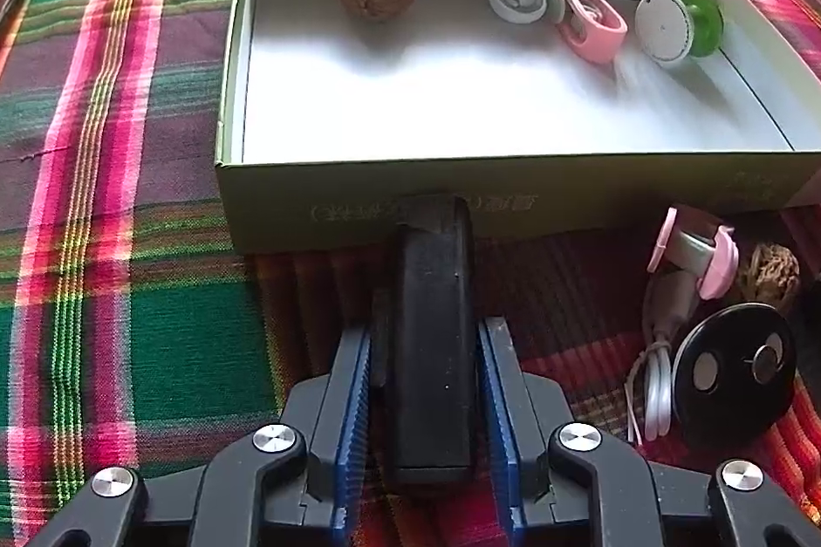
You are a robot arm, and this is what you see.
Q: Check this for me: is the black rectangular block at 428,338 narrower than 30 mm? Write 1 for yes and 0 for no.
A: 1
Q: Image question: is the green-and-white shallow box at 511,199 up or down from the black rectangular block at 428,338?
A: up
